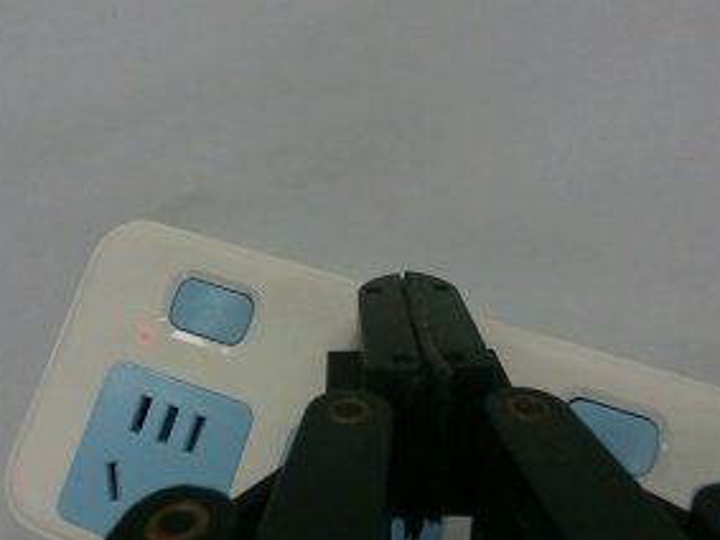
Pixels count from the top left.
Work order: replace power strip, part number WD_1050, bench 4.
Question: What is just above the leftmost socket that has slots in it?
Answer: A rounded switch is just above that socket.

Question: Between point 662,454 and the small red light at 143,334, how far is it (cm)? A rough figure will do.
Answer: Approx. 11 cm

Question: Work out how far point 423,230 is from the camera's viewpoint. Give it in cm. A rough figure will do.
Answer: Approx. 15 cm

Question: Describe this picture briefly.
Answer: A black gripper with its jaws closed is held over a white power strip with blue sockets and switches, lying on a plain grey surface.

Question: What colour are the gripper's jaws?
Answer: The gripper's jaws are black.

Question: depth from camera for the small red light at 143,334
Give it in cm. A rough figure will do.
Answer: Approx. 12 cm

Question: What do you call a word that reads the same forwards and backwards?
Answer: It is called a palindrome.

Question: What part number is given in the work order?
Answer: WD_1050

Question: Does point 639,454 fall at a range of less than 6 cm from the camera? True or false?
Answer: False

